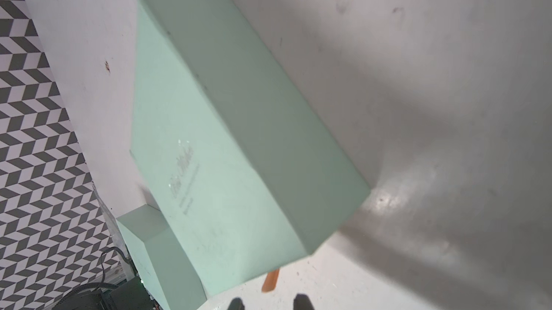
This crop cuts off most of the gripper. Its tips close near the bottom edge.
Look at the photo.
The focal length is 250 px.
Please estimate the fingertips' distance from the mint-green jewelry box near (256, 184). [centimetres] Leave out the unit. Answer: 5.0
